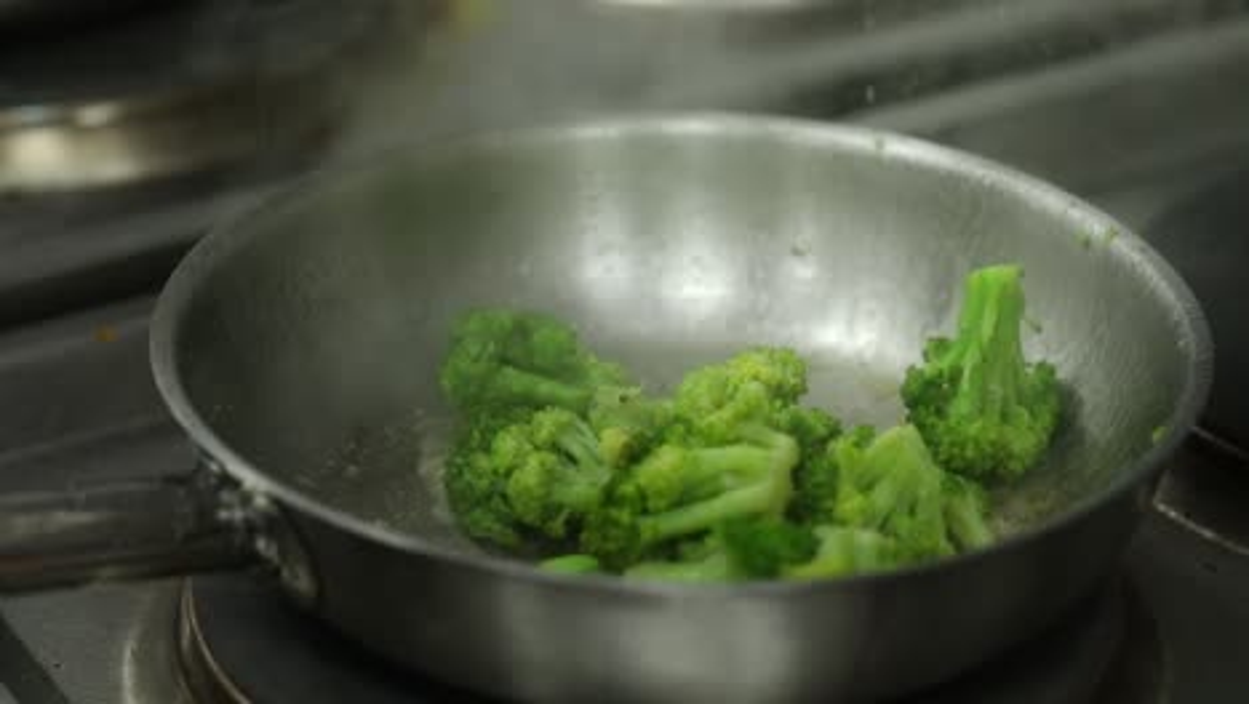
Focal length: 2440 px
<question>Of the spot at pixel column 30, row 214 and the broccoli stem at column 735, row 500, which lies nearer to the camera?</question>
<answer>The broccoli stem at column 735, row 500</answer>
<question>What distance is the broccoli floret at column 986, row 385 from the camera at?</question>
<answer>60.9 cm</answer>
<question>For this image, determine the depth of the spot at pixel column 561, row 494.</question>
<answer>57.8 cm</answer>
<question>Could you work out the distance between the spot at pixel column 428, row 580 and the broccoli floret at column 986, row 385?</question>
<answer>17.2 cm</answer>
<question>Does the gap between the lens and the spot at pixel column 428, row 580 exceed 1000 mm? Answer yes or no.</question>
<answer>No</answer>
